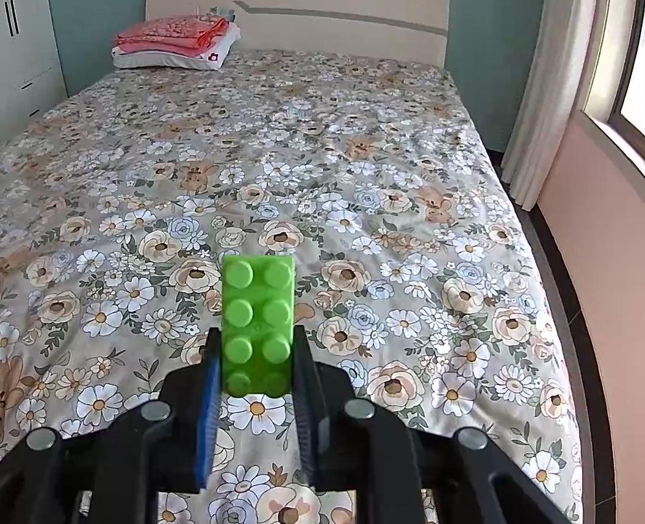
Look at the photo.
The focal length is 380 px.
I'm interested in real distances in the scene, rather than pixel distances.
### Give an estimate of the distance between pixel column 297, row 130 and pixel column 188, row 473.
I'd say 46.7 in.

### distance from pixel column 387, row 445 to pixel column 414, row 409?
About 19.7 in.

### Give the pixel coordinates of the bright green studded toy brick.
column 258, row 323

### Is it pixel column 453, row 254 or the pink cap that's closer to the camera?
The camera can't see the pink cap from here.

